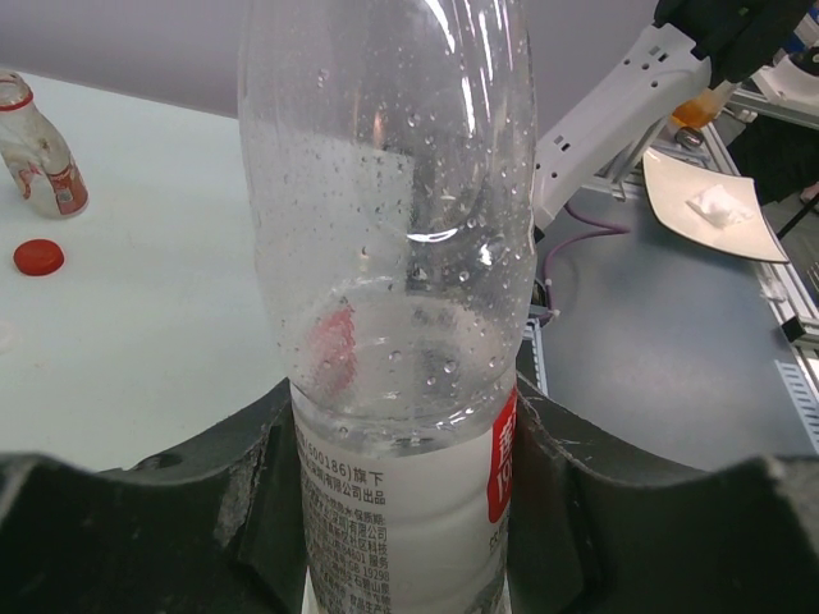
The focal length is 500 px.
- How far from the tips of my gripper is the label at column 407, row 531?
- 0.066 meters
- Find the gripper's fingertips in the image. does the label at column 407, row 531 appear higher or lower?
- lower
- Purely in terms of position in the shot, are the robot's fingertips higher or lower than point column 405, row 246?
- lower
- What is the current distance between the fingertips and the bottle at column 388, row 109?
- 0.087 meters
